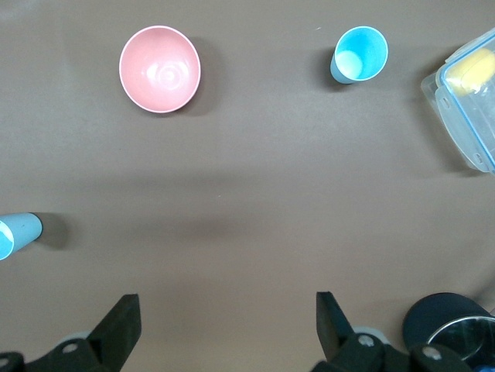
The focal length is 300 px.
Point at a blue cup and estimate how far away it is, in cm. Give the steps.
Pixel: (360, 57)
Endpoints: (359, 26), (359, 80)
Size in pixels = 80 - 26 = 54 px
Physical size: about 8.7 cm
Depth = focal length * physical size / size in pixels = 300 * 8.7 / 54 = 48.3 cm
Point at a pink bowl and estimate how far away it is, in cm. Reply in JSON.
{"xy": [158, 67], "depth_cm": 51.7}
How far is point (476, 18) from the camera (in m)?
0.492
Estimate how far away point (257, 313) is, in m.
0.595
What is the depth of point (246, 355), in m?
0.612
